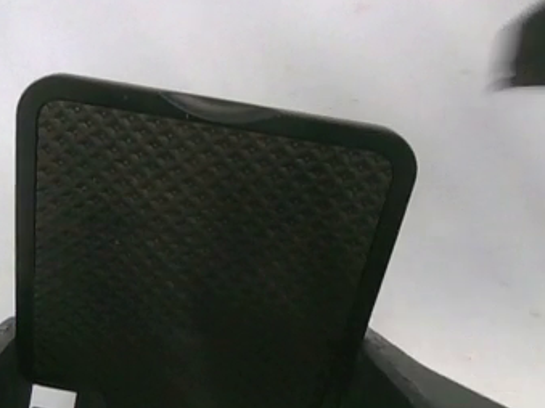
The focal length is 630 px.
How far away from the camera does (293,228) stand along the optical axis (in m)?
0.118

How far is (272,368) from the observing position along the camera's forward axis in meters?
0.128

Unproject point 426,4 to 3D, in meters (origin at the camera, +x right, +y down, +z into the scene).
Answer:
(0.084, -0.111, 0.368)

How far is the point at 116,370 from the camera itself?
5.05 inches

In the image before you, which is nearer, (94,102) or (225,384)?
(94,102)

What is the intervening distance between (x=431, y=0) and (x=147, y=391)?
30.5cm

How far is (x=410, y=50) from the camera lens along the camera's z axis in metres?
0.361

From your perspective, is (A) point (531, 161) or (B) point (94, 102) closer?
(B) point (94, 102)

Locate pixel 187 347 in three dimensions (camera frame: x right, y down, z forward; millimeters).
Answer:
(-18, 30, 127)

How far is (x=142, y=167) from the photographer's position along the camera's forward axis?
0.113 m

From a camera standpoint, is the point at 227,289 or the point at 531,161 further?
the point at 531,161

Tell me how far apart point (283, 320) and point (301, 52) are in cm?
26.3

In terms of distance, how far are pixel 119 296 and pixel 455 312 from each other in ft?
0.772

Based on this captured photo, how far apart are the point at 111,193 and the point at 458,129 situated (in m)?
0.268

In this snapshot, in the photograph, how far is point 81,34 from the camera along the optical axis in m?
0.374

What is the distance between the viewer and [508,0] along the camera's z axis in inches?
14.44

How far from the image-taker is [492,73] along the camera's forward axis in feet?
1.165

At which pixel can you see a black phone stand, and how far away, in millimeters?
(204, 252), 119 millimeters
